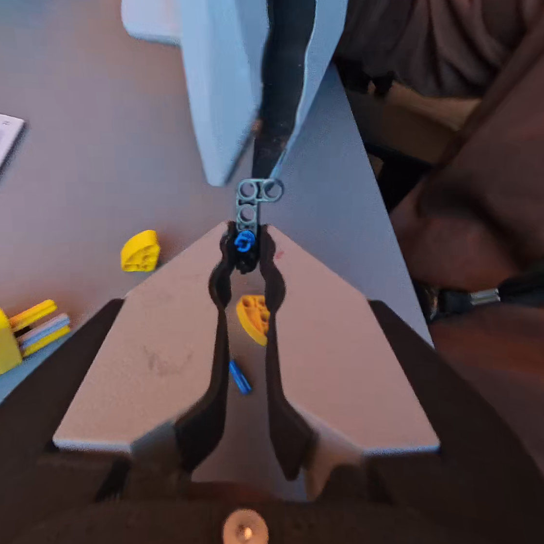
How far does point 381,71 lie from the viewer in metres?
0.364

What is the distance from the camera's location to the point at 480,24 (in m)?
0.303

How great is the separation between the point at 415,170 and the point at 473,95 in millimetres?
113

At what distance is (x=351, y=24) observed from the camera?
0.318 meters

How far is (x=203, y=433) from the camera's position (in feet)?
0.236

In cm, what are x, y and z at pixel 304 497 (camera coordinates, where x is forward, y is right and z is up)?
(16.1, 1.2, -9.1)

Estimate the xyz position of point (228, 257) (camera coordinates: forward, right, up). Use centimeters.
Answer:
(11.8, -1.4, 0.5)

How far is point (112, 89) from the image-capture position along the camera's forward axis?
0.245 meters

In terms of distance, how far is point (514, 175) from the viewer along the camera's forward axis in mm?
249

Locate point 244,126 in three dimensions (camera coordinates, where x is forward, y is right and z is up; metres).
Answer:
(0.111, -0.009, 0.042)

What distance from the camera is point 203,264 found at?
10.6cm

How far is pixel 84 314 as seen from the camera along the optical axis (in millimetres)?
165

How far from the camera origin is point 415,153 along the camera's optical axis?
1.430ft
